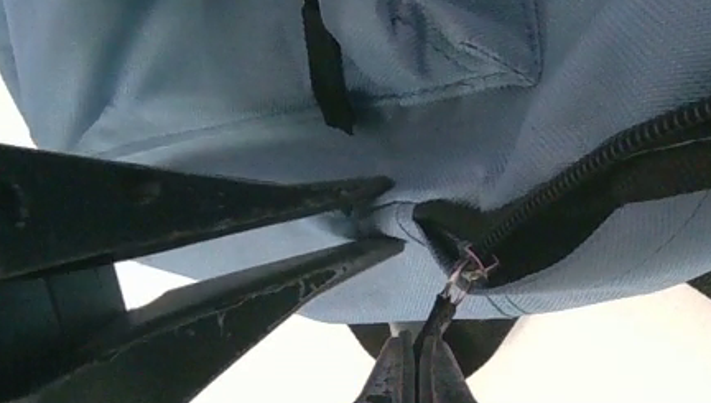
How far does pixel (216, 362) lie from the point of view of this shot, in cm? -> approx. 15.1cm
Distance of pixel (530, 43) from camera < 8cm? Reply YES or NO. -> NO
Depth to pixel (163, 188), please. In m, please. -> approx. 0.147m
